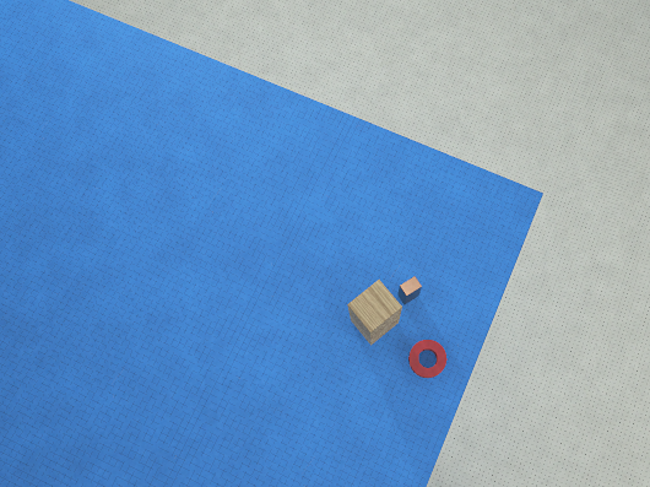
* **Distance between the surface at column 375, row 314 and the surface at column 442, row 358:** 184 mm
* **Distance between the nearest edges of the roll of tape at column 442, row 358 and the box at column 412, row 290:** 70 mm
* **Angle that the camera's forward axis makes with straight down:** 17°
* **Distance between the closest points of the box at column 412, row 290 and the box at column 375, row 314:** 28 mm
